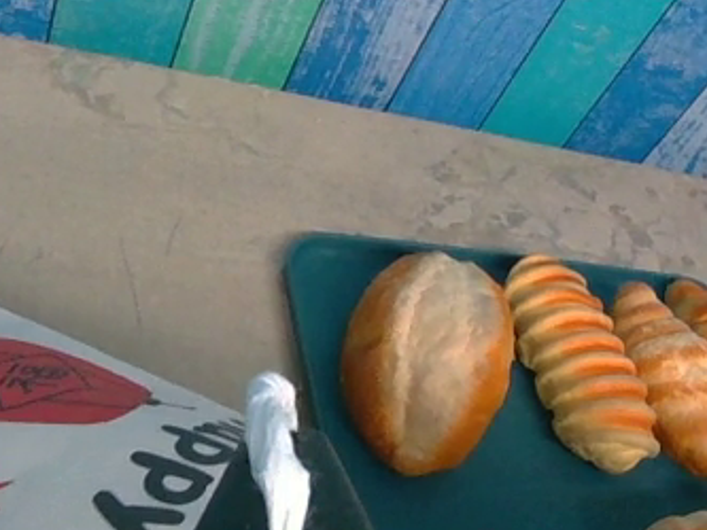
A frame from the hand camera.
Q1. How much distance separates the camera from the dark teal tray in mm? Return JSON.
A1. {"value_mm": 430}

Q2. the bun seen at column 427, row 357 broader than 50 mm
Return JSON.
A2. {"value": true}

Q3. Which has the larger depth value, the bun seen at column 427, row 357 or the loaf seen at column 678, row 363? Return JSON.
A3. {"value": "loaf"}

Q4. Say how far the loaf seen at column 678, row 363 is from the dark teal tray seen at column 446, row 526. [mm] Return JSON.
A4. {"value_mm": 197}

